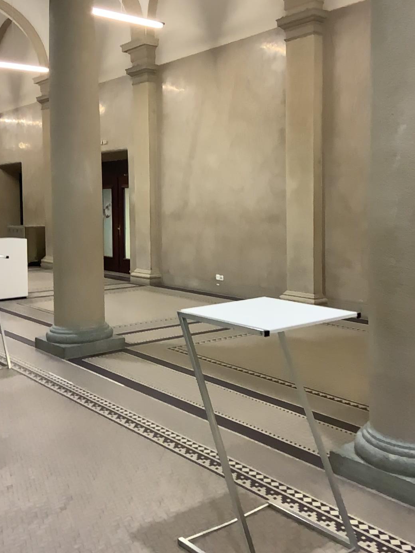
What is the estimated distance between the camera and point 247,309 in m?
2.98

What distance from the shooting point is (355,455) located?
12.1 feet

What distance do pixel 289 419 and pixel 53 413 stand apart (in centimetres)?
174

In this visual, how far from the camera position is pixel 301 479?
3740mm

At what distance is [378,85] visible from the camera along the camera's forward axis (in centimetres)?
345

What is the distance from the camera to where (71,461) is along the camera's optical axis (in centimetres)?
402

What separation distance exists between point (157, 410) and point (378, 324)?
1987mm

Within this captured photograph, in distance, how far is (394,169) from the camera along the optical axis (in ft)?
11.1

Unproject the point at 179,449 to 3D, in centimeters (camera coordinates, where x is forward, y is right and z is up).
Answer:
(418, -18, -111)

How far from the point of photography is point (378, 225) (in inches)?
140

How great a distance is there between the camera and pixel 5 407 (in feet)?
16.3

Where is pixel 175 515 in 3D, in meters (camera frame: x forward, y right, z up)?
(3.34, -0.16, -1.21)

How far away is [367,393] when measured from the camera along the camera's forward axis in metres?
3.81

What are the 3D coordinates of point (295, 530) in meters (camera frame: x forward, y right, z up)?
(3.12, 0.42, -1.20)
